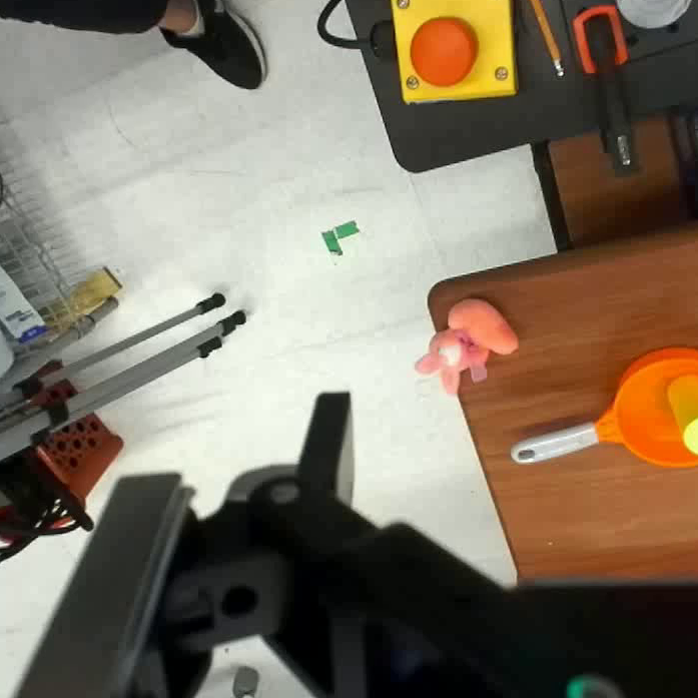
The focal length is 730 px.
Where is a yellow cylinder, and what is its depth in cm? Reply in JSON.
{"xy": [697, 418], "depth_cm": 48.6}
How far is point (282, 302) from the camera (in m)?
1.487
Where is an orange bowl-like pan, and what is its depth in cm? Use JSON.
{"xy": [653, 449], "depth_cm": 53.9}
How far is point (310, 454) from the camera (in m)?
0.129
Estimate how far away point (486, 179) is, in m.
1.292
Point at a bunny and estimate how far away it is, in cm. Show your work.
Pixel: (482, 326)
Edge pixels: (446, 327), (486, 372)
Size in the image = sqrt((486 - 446)^2 + (372 - 327)^2) = 60 px
Physical size: about 4.6 cm
Distance from the camera = focal length * physical size / size in the image = 730 * 4.6 / 60 = 56.0 cm
